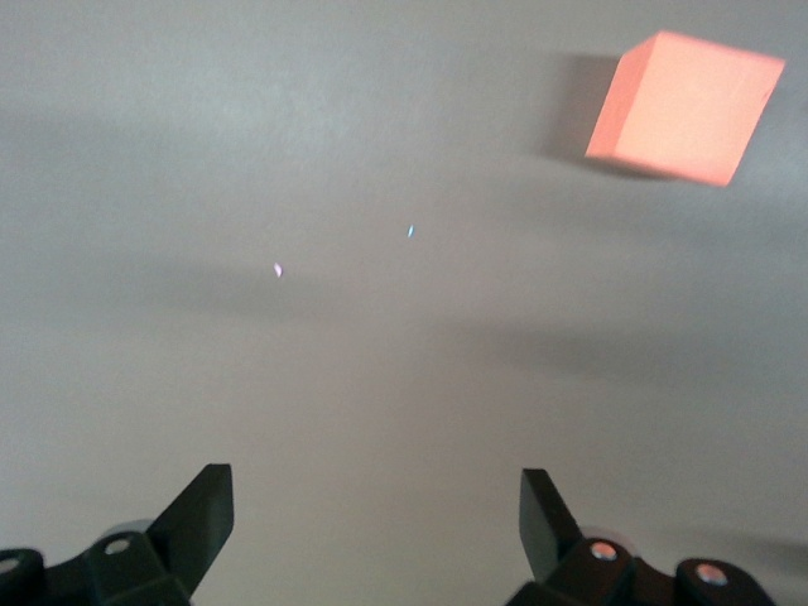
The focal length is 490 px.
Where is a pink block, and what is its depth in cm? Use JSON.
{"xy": [686, 100], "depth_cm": 24.1}
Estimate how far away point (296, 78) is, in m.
0.31
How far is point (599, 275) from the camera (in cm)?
33.1
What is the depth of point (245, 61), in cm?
31.1
